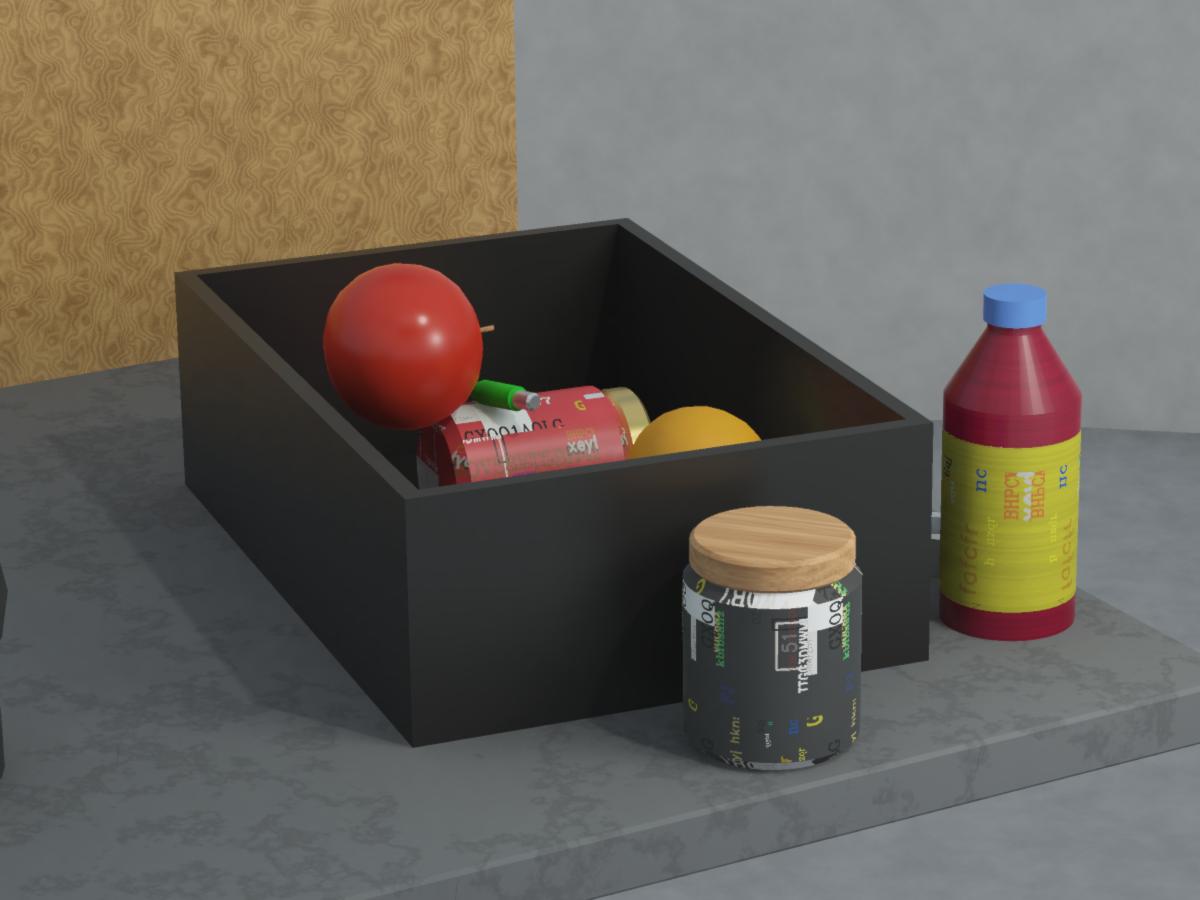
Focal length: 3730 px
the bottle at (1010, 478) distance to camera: 1.8 m
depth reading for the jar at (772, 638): 1.6 m
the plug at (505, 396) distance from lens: 1.9 m
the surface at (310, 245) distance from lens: 2.3 m
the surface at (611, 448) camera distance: 1.9 m
